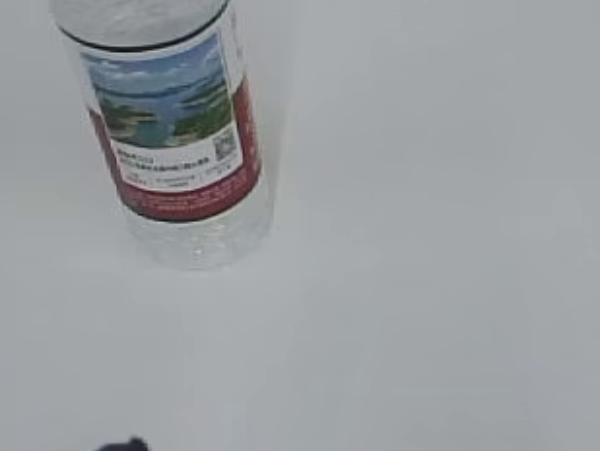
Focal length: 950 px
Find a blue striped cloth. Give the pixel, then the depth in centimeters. No blue striped cloth in view
Is a bottle in the frame? Write 1 for yes and 0 for no. 1
how far between pixel column 562, row 345 and pixel column 342, row 296 Roughly 9.6 centimetres
Estimate depth: pixel column 496, row 195. Roughly 44.4 centimetres
